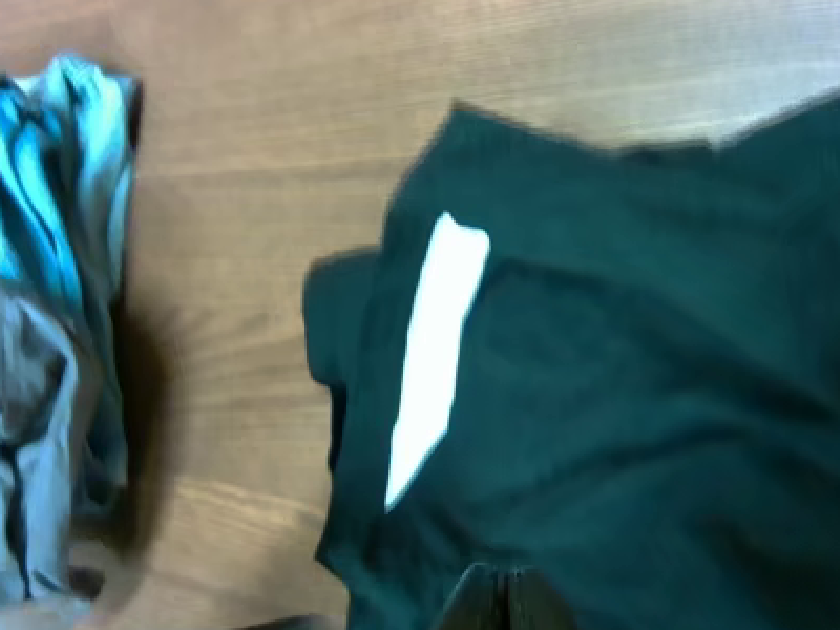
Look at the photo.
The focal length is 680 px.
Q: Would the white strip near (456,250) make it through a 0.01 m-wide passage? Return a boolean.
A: false
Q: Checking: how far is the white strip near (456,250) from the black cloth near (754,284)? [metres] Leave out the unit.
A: 0.139
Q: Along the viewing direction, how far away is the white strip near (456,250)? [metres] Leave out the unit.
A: 0.334
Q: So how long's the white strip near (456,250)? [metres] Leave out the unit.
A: 0.141
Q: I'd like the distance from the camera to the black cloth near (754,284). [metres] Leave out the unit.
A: 0.284
